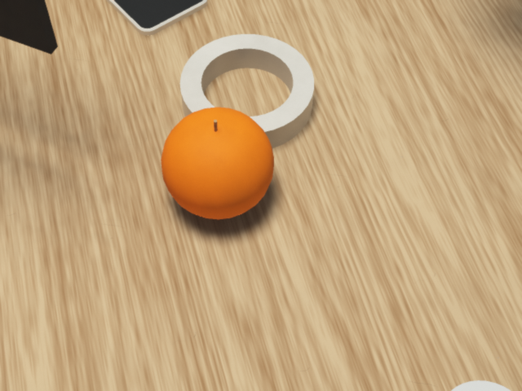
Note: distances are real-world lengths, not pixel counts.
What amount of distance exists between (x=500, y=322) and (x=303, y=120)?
221 millimetres

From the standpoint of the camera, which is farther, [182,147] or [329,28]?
[329,28]

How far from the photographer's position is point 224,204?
0.557 meters

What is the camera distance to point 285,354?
541 mm

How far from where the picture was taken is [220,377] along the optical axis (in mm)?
531

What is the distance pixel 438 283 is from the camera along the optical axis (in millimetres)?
573

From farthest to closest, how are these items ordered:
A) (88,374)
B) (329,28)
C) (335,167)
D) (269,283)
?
(329,28) > (335,167) > (269,283) > (88,374)

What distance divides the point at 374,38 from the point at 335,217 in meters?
0.198

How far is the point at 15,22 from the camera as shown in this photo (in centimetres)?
50.7

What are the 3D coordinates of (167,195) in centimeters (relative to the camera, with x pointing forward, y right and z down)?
(61.5, -7.3, 0.0)

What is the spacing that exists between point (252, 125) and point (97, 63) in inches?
7.79

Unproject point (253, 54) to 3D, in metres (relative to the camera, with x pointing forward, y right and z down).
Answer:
(0.678, -0.007, -0.122)

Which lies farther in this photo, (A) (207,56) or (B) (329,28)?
(B) (329,28)

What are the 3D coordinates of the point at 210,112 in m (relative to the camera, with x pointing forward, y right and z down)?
(0.568, -0.036, -0.060)

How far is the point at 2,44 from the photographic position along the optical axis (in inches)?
27.80

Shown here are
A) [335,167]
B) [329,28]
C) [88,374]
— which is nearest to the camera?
[88,374]

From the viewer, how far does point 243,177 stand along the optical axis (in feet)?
1.806

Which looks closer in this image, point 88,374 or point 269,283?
point 88,374

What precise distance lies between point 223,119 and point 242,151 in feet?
0.095

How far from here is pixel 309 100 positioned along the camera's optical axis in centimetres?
64.0

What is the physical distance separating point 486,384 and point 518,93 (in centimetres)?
27.9

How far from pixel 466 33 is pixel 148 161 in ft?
1.032

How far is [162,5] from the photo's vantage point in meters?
0.725
